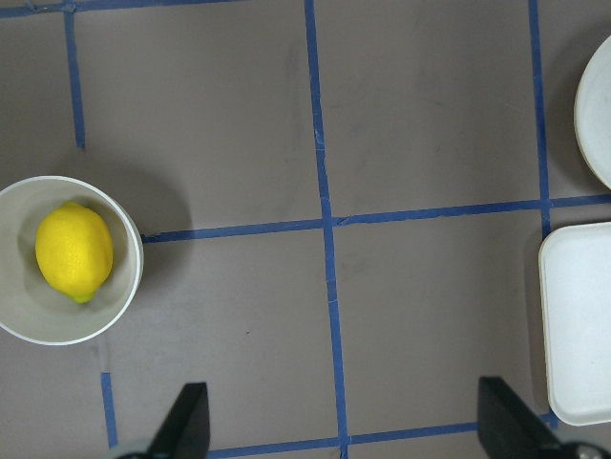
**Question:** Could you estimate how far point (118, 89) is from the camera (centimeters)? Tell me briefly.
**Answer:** Relative to the camera, point (118, 89) sits at a depth of 44.8 cm.

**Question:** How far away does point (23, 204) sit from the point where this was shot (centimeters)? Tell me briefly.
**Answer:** Point (23, 204) has a depth from the camera of 40.9 cm.

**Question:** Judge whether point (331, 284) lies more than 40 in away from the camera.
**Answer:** no

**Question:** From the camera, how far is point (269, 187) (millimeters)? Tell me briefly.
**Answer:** Seen from the camera, point (269, 187) lies at a depth of 462 mm.

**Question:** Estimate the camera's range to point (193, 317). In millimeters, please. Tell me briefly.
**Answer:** The distance from the camera to point (193, 317) is 468 mm.

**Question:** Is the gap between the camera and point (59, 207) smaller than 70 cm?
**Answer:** yes

